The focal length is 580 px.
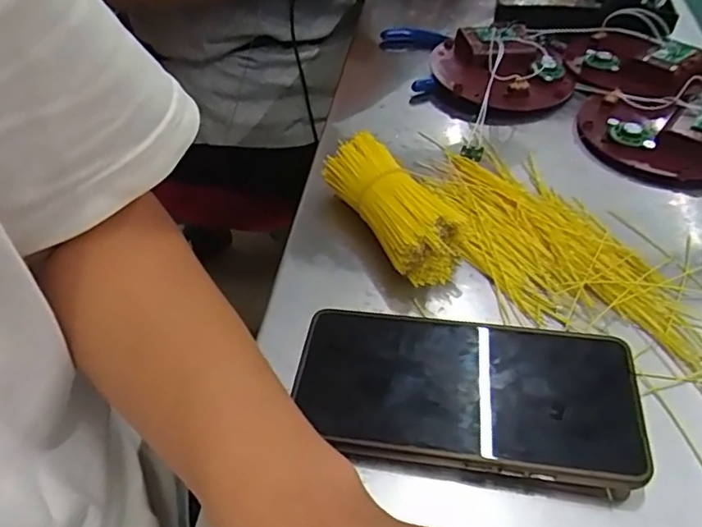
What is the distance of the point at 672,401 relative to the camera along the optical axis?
0.947 feet

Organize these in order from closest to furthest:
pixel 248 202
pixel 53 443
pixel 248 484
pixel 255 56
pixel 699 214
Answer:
pixel 248 484, pixel 53 443, pixel 699 214, pixel 255 56, pixel 248 202

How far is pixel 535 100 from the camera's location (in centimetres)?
46.0

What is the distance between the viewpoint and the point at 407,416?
10.74 inches

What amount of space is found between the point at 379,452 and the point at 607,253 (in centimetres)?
18.3

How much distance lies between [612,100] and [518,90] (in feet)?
0.232

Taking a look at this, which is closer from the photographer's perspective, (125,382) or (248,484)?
(248,484)

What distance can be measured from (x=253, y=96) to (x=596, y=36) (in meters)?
0.387

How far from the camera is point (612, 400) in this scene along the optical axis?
0.269 m

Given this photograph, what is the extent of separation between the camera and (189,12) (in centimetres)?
62.8

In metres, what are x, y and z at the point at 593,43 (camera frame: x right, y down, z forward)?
(0.215, -0.196, 0.517)

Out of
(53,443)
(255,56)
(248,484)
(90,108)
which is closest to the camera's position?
(248,484)

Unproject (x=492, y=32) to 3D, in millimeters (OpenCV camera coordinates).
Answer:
(118, -192, 485)

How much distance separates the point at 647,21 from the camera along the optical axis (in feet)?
1.540

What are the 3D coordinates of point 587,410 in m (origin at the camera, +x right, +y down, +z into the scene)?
(0.109, 0.067, 0.267)

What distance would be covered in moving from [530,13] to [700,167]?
22.5 centimetres

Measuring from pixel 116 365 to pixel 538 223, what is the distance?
0.836 ft

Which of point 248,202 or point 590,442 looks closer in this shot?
point 590,442

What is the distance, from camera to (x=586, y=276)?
332 mm

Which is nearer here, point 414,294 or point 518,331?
point 518,331

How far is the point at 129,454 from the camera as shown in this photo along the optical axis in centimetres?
35.2

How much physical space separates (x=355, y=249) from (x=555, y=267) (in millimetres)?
123

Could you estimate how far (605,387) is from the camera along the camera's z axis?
275mm
